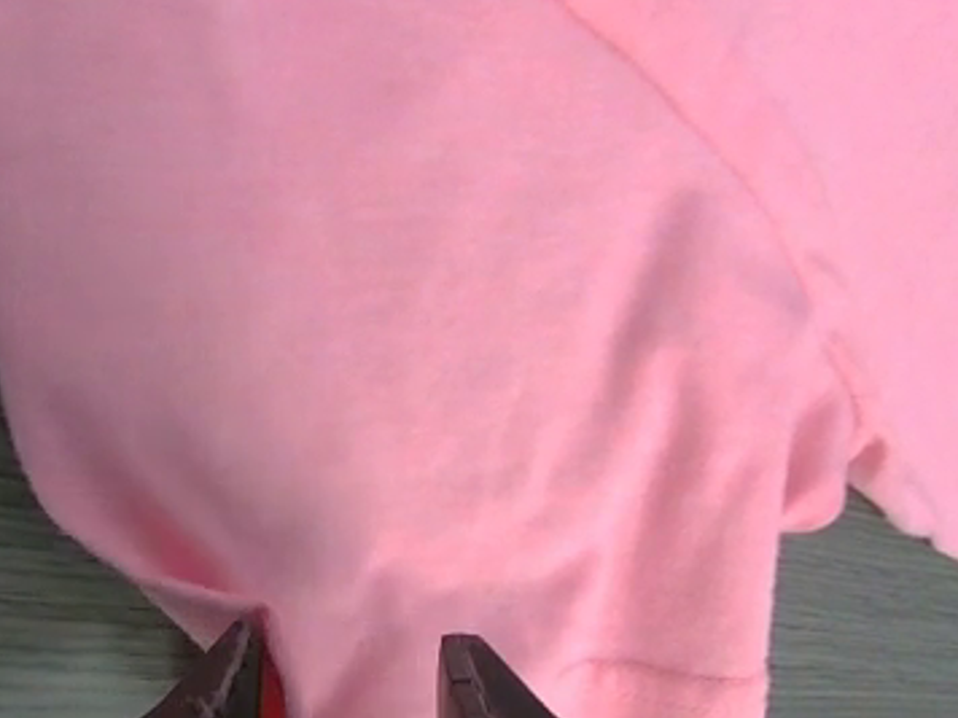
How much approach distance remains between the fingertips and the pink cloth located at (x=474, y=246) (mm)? about 54 millimeters
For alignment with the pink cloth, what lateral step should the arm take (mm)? right by 18 millimeters
